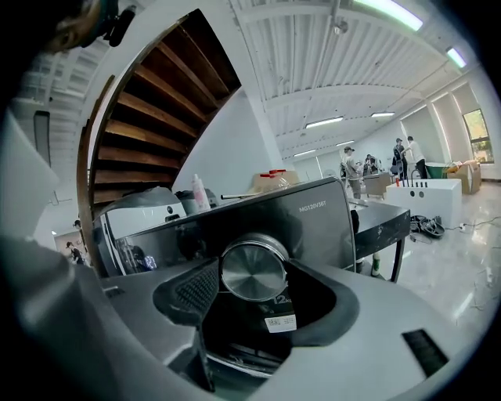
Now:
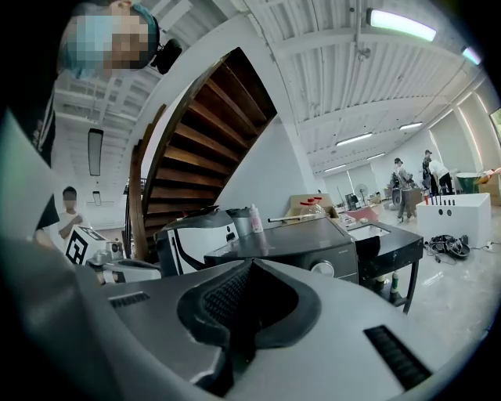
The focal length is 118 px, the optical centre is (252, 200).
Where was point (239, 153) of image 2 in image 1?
[196, 128]
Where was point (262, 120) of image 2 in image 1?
[224, 91]
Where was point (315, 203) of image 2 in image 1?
[278, 175]
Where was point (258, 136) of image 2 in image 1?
[219, 110]
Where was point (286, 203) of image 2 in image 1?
[250, 182]
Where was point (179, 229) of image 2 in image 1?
[109, 212]
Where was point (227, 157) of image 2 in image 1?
[182, 132]
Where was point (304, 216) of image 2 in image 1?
[265, 191]
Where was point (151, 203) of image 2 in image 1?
[96, 190]
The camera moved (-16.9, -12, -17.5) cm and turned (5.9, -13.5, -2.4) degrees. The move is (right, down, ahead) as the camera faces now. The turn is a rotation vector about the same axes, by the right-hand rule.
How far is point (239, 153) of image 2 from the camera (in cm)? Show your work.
Match in image 1: (196, 128)
Lens distortion: too large to triangulate
Depth ≈ 198.1 cm
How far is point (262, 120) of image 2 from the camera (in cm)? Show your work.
Match in image 1: (224, 91)
Lens distortion: too large to triangulate
Depth ≈ 169.5 cm
